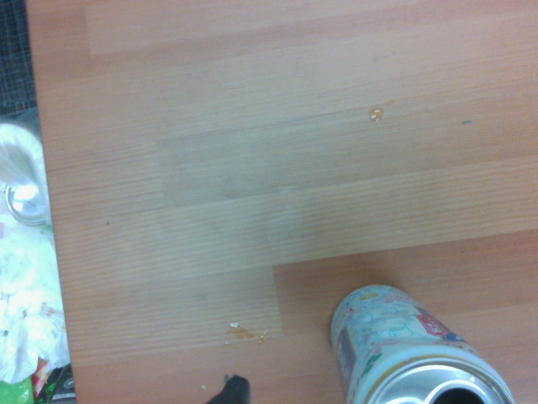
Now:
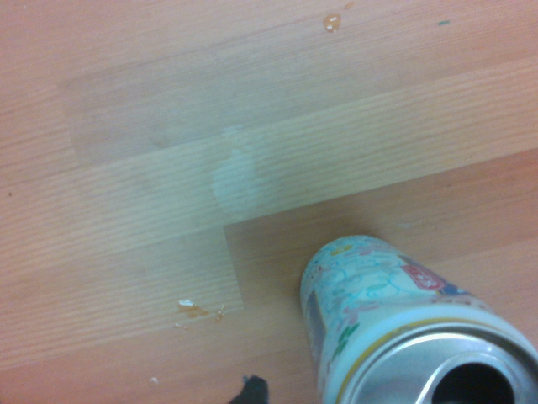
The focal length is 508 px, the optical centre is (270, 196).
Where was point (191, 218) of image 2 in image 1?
[247, 257]
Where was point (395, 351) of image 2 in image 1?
[406, 374]
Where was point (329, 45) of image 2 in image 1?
[373, 130]
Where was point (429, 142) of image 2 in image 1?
[447, 215]
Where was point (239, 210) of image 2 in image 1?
[287, 255]
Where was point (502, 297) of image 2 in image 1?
[499, 350]
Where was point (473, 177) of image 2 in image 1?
[482, 247]
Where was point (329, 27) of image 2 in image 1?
[373, 117]
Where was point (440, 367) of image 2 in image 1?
[437, 388]
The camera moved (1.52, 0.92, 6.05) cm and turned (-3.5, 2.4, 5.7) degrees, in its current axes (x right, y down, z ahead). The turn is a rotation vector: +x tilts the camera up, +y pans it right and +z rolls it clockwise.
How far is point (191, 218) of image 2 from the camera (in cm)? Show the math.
Match in image 1: (247, 257)
Lens distortion: small
With the camera's turn undone = (247, 257) rotated by (3.5, -2.4, -5.7) degrees = (230, 229)
Disparity in x = 230 - 191 = 39 px
Pixels from centre = 230 - 270 = -40 px
Depth = (focal length * move right - pixels from centre * move ahead) / disparity = (508 * 1.52 - (-40) * 6.05) / 39 = (772.16 - (-242)) / 39 = 1014.16 / 39 = 26.0 cm
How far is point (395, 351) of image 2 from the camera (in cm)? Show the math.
Match in image 1: (406, 374)
Lens distortion: small
With the camera's turn undone = (406, 374) rotated by (3.5, -2.4, -5.7) degrees = (396, 325)
Disparity in y = 325 - 351 = -26 px
Pixels from centre = 325 - 196 = 129 px
Depth = (focal length * move down - pixels from centre * move ahead) / disparity = (508 * 0.92 - 129 * 6.05) / (-26) = (467.36 - 780.45) / (-26) = -313.09 / (-26) = 12.0 cm
